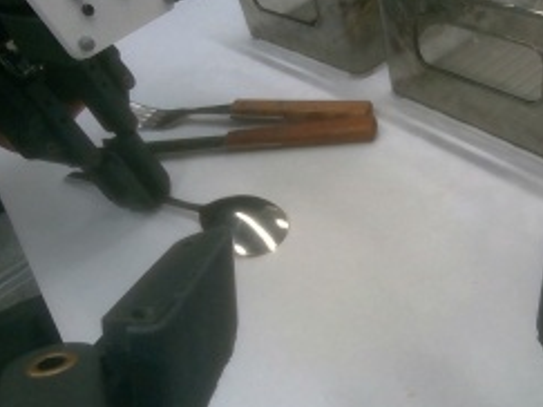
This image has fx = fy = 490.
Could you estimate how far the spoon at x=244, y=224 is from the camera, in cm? I'd say 26.8 centimetres.
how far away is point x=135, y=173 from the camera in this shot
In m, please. It's about 0.297 metres away.
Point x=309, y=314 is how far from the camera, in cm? Approximately 21.5 centimetres.
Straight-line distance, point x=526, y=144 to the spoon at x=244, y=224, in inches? Best guess: 6.1 inches.
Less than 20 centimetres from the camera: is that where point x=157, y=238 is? No.
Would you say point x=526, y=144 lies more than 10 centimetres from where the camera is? Yes.
